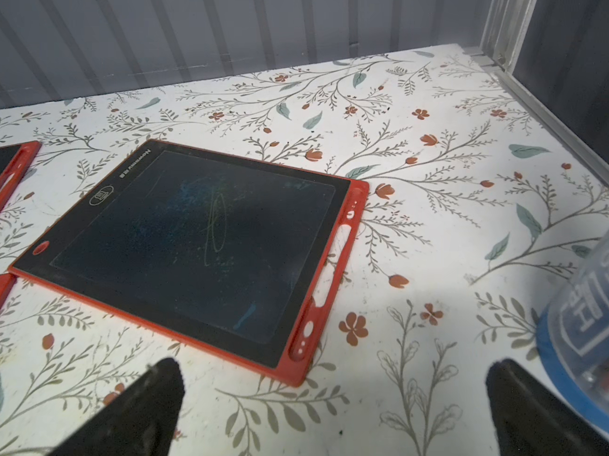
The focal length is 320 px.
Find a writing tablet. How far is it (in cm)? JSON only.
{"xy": [193, 244], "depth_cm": 22.1}
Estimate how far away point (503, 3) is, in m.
0.400
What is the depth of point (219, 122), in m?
0.324
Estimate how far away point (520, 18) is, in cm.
39.4
